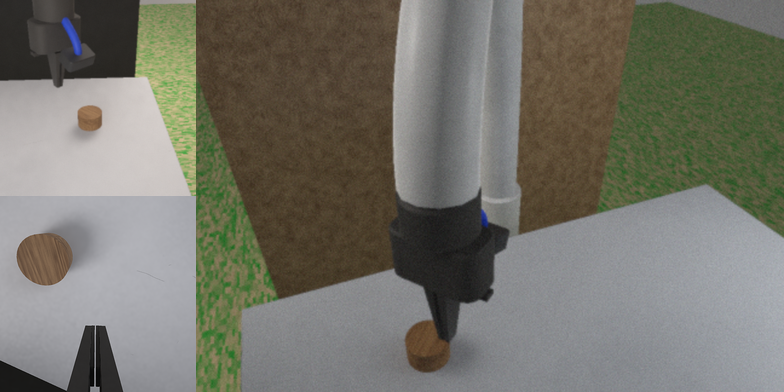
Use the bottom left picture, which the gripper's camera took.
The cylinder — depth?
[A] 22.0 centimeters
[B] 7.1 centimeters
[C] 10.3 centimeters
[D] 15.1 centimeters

D

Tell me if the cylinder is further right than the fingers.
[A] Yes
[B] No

B

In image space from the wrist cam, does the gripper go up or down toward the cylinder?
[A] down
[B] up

B

